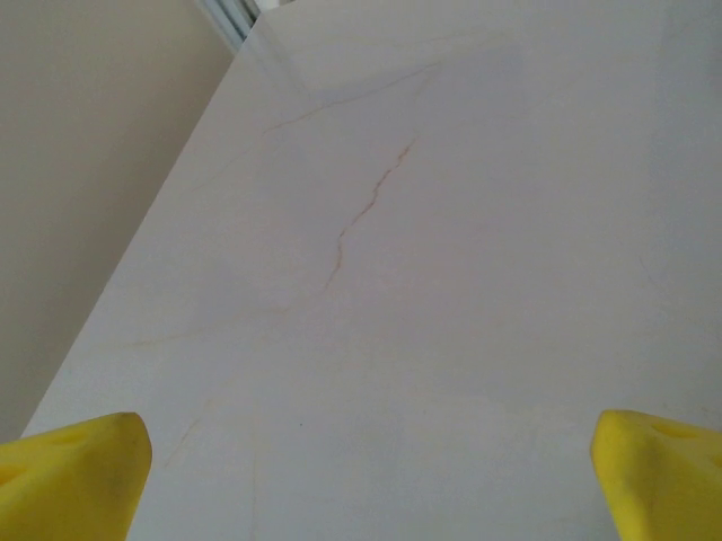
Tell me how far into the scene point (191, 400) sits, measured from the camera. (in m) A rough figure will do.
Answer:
Point (191, 400) appears at a camera distance of 0.22 m.
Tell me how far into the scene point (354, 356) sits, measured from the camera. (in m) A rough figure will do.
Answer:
Point (354, 356) appears at a camera distance of 0.19 m.
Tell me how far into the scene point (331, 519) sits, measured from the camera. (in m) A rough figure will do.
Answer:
Point (331, 519) appears at a camera distance of 0.16 m.
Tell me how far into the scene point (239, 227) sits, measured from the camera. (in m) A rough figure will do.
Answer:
Point (239, 227) appears at a camera distance of 0.28 m.
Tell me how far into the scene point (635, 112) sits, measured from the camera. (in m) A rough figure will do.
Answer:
Point (635, 112) appears at a camera distance of 0.20 m.
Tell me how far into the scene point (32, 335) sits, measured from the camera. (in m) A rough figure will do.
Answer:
Point (32, 335) appears at a camera distance of 0.30 m.
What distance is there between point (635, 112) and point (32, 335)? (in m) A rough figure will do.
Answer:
Between point (635, 112) and point (32, 335), the distance is 0.38 m.
